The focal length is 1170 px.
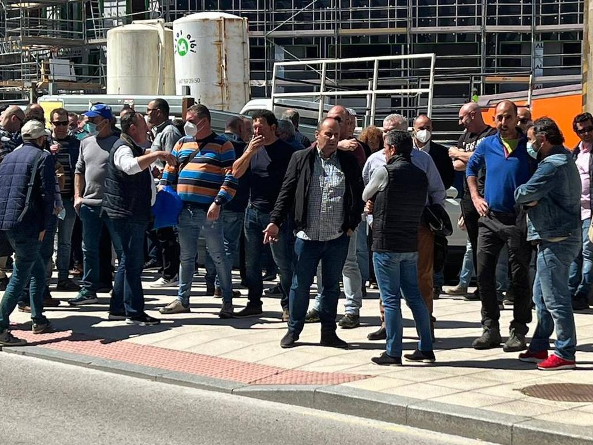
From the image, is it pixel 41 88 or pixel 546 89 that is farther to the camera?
pixel 41 88

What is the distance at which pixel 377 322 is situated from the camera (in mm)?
11061

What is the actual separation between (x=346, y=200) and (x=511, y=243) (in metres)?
1.39

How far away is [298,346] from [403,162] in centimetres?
194

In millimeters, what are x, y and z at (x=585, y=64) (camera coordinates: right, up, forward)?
(3101, 1696, 12528)

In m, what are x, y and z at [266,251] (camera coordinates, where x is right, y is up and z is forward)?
(-0.36, -0.35, 13.98)

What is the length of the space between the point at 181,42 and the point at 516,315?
18.6 metres

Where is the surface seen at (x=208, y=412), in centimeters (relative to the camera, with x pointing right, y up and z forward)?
(-60, -129, 794)

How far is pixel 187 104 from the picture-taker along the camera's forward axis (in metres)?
20.2

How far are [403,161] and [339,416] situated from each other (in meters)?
2.18

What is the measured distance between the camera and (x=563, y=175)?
8.75m

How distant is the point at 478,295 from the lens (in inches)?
500

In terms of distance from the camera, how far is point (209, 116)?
1140 centimetres

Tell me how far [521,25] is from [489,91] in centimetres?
217

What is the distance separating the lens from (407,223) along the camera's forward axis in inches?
353

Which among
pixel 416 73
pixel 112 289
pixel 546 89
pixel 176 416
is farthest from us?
pixel 416 73

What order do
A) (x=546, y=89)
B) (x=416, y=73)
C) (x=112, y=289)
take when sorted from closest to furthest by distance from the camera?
(x=112, y=289)
(x=546, y=89)
(x=416, y=73)

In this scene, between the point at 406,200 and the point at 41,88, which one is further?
the point at 41,88

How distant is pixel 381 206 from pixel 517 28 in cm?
2536

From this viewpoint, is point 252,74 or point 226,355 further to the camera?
point 252,74

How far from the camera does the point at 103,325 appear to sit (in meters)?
11.3

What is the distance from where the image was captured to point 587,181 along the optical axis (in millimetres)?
11181

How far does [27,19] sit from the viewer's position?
1578 inches
